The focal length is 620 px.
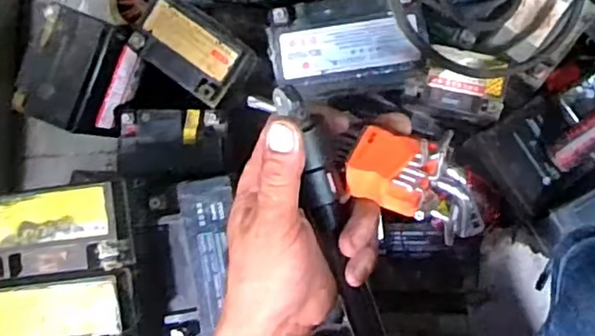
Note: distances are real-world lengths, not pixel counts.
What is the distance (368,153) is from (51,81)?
14.44 inches

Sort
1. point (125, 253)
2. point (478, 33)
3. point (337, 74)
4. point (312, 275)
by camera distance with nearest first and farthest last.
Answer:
point (312, 275) < point (125, 253) < point (337, 74) < point (478, 33)

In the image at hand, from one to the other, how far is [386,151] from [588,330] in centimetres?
19.7

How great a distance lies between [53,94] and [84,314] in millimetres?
216

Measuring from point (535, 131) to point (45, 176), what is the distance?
651 millimetres

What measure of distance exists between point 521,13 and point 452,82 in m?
0.119

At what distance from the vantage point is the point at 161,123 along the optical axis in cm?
63.5

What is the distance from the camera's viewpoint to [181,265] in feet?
1.848

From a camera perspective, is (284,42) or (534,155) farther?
(534,155)

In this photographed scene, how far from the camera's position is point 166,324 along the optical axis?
0.565 meters

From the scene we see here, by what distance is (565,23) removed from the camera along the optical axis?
2.160 feet

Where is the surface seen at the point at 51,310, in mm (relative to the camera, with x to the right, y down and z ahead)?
(-206, 120, 542)

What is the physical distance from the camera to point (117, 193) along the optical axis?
53.5 cm

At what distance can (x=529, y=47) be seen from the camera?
2.263ft

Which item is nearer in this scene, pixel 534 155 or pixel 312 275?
pixel 312 275

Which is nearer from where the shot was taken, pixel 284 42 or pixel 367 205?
pixel 367 205

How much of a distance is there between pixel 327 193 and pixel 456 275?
0.380 metres

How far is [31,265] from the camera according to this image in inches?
21.34

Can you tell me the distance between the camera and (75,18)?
0.614 meters

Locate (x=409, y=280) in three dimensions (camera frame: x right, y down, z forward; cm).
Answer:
(13.2, 13.2, 72.5)

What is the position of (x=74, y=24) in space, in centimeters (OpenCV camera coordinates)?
(-20.9, -13.5, 60.9)

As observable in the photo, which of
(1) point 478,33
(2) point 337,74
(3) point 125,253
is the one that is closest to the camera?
(3) point 125,253

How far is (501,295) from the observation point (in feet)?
2.583
